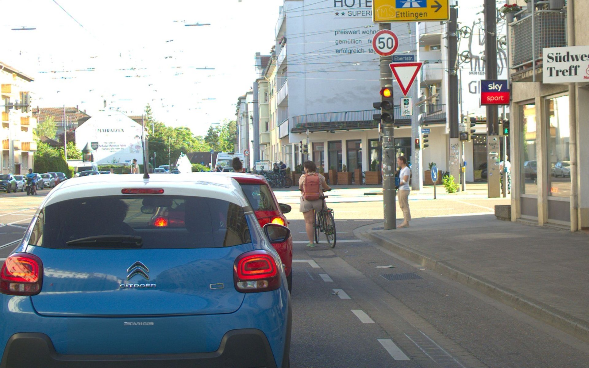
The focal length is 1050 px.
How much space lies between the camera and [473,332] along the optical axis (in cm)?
973

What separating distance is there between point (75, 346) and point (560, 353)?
453 cm

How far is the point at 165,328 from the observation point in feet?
18.2

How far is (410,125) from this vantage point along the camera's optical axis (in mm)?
65142

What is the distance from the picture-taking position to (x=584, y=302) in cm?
1046

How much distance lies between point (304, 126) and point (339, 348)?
215ft

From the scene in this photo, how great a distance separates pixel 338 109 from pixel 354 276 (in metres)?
59.1

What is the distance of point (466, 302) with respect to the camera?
464 inches

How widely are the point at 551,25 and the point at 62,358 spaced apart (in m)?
15.3

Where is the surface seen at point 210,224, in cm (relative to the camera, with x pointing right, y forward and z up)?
(-46, 589, -25)

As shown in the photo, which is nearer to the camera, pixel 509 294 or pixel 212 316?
pixel 212 316

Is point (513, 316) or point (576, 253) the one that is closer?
point (513, 316)

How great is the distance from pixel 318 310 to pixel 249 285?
583 cm

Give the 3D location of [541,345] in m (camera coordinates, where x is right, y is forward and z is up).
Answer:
(2.11, 8.91, -1.39)

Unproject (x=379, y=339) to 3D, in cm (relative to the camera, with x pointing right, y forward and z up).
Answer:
(79, 951, -143)

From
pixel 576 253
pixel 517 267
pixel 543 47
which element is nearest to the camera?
pixel 517 267

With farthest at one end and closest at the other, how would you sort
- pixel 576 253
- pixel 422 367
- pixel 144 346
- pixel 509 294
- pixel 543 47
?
pixel 543 47
pixel 576 253
pixel 509 294
pixel 422 367
pixel 144 346

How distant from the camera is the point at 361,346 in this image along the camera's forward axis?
30.0ft

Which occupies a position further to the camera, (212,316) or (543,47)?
(543,47)

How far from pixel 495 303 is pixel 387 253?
23.3ft

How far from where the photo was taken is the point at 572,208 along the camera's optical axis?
2018cm

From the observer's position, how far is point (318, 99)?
73886 mm

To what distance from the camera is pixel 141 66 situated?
40.4 m
